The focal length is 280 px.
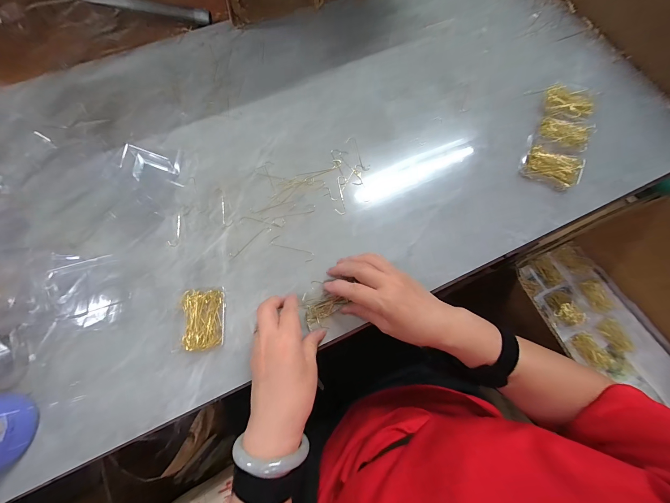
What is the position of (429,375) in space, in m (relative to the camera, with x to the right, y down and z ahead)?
(0.169, 0.221, 0.508)

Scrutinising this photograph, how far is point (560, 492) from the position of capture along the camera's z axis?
19.6 cm

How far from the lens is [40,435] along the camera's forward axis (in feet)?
1.040

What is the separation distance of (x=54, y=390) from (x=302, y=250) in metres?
0.331

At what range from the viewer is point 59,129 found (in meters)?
0.425

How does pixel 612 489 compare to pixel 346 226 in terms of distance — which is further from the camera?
pixel 346 226

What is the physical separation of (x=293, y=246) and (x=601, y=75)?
635 millimetres

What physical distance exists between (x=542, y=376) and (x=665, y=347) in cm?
58.0

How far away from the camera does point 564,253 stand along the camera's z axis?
0.688 m

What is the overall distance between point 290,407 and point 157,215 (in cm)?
31.9

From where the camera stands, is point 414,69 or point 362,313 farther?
point 414,69

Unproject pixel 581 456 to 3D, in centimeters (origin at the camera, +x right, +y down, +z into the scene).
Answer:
(18.4, 15.3, 21.2)

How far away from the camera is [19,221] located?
39.0 centimetres

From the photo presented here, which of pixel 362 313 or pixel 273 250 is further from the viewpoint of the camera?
pixel 273 250

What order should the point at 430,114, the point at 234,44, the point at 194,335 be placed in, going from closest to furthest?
the point at 194,335, the point at 430,114, the point at 234,44

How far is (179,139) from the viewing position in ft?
1.441

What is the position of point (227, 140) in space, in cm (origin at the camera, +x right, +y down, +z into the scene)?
(-16.9, -17.3, 44.5)

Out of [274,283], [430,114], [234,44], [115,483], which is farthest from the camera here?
[115,483]

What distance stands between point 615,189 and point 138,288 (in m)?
0.702

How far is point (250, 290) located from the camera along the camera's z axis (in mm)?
368

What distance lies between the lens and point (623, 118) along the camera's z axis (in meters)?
0.524

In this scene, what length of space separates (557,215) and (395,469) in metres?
0.386

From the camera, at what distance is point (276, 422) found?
254 mm
